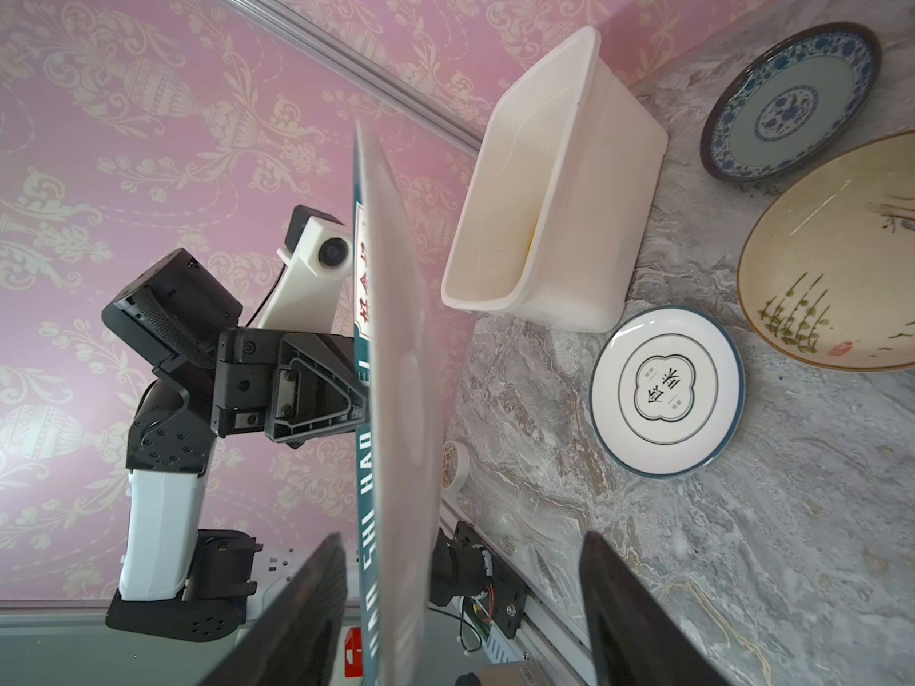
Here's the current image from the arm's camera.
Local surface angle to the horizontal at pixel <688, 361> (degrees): 2
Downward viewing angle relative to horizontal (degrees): 27
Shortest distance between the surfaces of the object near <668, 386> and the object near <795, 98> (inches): 5
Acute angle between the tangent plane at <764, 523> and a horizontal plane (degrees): 0
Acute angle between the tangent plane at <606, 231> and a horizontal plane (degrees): 84
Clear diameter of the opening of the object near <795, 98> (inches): 5
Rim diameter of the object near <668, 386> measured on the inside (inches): 6
